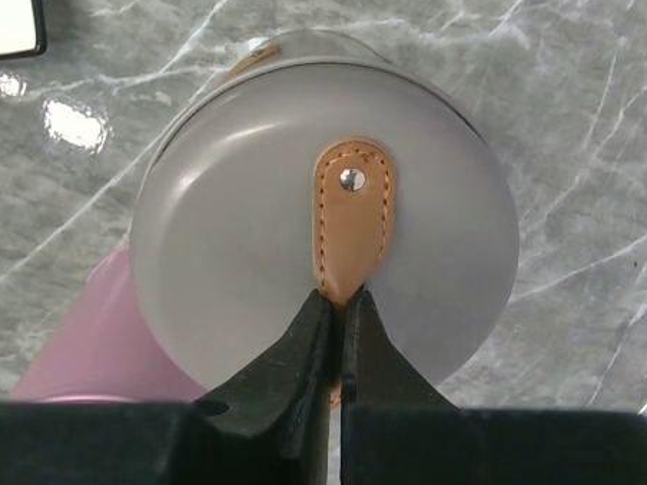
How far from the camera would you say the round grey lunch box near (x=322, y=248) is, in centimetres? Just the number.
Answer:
13.7
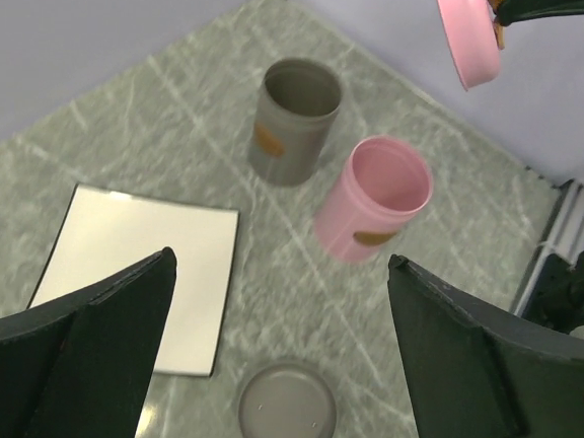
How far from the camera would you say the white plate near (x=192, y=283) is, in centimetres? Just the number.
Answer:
49.5
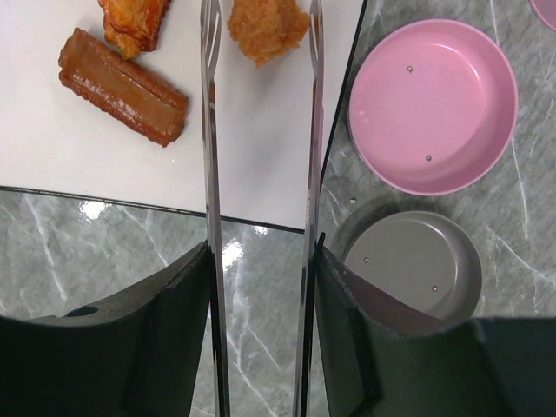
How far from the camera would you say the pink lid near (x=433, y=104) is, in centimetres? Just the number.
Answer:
24.2
